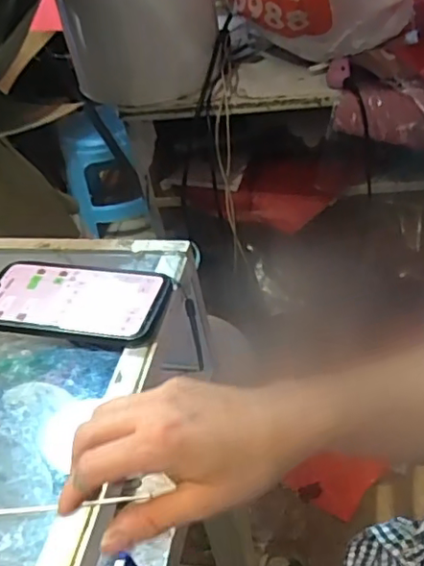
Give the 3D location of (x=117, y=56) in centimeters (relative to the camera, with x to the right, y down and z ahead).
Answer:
(-14.7, -35.6, 90.0)

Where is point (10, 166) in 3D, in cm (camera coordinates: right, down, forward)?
(-26.8, -15.6, 78.1)

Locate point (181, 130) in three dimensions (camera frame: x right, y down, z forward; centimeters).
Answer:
(-4.8, -24.9, 92.8)

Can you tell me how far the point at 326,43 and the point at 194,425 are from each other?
2.248 feet

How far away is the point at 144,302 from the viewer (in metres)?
0.469

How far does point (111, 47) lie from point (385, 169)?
0.463m

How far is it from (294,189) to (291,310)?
22.6 cm

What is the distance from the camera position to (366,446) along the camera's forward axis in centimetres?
36.1

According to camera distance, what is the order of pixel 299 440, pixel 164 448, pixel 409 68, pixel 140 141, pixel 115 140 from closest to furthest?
pixel 164 448 → pixel 299 440 → pixel 409 68 → pixel 140 141 → pixel 115 140

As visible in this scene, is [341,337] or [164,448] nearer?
[164,448]

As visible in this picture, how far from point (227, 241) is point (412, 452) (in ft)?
2.174

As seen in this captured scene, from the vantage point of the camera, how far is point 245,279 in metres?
0.980

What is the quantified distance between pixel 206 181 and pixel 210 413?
2.191 ft

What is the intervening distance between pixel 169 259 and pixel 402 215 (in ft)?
1.801

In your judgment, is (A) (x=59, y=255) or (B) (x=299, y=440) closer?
(B) (x=299, y=440)

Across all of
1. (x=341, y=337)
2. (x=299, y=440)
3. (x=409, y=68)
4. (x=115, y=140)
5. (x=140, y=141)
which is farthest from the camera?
(x=115, y=140)

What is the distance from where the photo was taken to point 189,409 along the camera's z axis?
0.979ft

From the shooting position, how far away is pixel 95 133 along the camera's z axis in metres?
1.686

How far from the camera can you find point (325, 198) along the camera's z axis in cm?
87.4

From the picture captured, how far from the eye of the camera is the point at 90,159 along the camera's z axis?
1713 millimetres

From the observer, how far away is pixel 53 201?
855mm

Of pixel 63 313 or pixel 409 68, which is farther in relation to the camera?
pixel 409 68

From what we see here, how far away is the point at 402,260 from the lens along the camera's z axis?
0.975 metres
